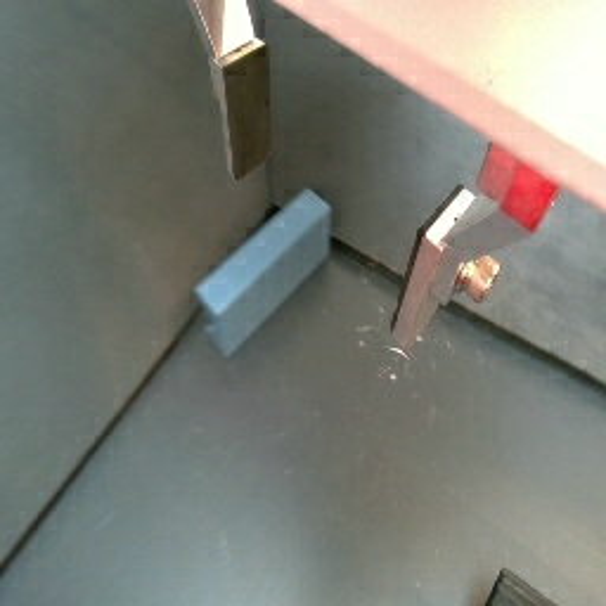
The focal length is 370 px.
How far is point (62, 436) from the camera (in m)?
0.206
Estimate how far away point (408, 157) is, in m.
0.263
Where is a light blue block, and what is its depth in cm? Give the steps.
Position in the image: (256, 278)
Opposite edges: (241, 246), (287, 291)
Size in pixels = √((287 − 241)² + (291 − 246)²) = 64 px
Physical size ≈ 4.1 cm
Depth = focal length × physical size ÷ size in pixels = 370 × 4.1 ÷ 64 = 23.7 cm
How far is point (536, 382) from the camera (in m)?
0.235
